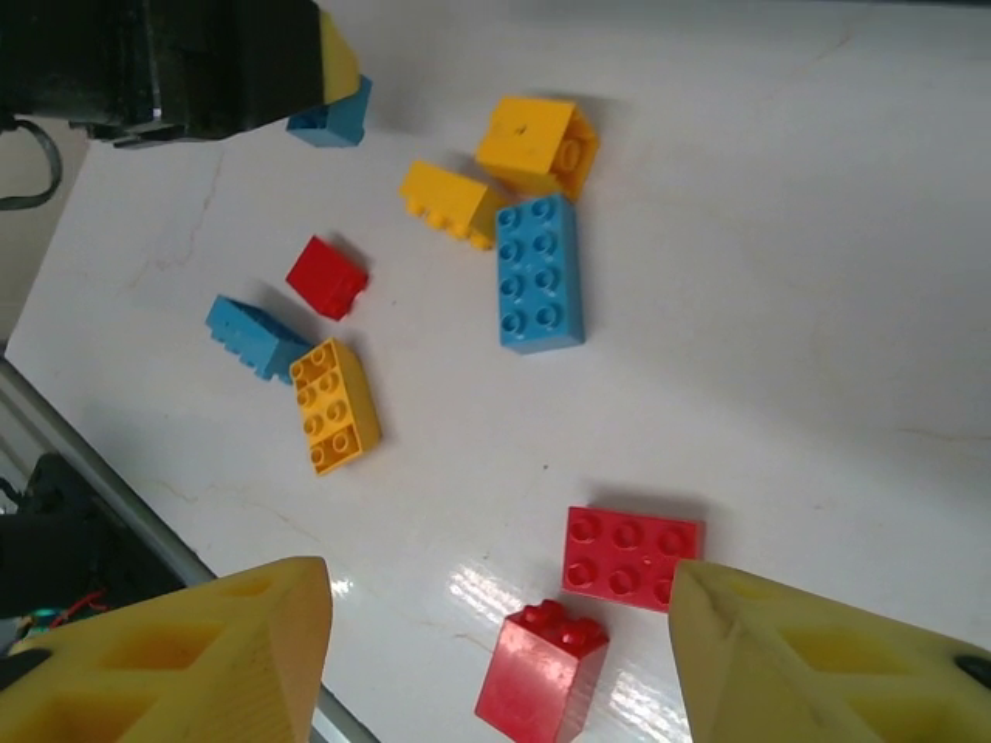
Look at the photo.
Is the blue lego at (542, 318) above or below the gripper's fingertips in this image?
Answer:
Above
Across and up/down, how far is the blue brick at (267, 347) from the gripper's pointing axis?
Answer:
12.1 centimeters left, 5.8 centimeters down
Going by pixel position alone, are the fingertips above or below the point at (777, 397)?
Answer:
Below
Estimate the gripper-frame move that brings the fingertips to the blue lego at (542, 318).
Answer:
1.8 centimeters right, 2.1 centimeters down, 16.5 centimeters forward
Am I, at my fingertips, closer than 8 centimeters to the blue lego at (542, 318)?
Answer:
No
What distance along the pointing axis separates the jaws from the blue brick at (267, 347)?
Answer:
21.7 centimeters
